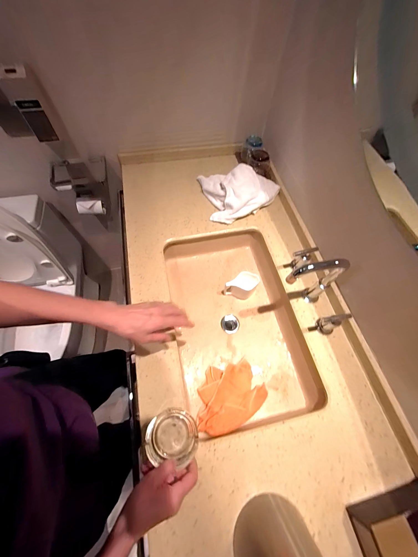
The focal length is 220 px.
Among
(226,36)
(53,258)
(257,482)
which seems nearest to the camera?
(257,482)

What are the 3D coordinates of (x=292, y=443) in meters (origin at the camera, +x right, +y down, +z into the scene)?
(0.191, 0.380, 0.511)

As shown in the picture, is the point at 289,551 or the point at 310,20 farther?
the point at 310,20

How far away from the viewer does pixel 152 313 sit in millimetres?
449

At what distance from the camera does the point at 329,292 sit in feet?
2.30

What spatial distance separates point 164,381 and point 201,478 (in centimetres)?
21.1

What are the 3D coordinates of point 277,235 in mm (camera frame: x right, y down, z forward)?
(245, -151, 787)

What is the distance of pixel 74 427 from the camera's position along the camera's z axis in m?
0.38

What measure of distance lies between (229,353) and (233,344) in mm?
32

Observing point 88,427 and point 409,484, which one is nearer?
point 88,427

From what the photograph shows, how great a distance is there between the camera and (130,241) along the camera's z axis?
739 mm

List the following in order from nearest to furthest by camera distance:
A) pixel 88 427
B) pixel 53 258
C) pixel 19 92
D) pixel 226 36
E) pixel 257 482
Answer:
pixel 88 427, pixel 257 482, pixel 19 92, pixel 226 36, pixel 53 258

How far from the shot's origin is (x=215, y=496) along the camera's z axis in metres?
0.46

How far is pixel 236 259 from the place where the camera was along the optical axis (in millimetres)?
852

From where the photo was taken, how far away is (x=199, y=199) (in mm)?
847

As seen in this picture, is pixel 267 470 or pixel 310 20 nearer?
pixel 267 470

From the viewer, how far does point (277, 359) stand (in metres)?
0.70

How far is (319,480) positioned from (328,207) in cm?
97.7

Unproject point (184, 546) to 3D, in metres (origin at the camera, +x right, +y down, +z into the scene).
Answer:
(-0.048, 0.523, 0.433)

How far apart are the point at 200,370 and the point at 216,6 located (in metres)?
1.07

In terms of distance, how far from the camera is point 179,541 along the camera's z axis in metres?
0.43

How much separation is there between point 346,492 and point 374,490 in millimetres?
62

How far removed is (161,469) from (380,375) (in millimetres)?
534
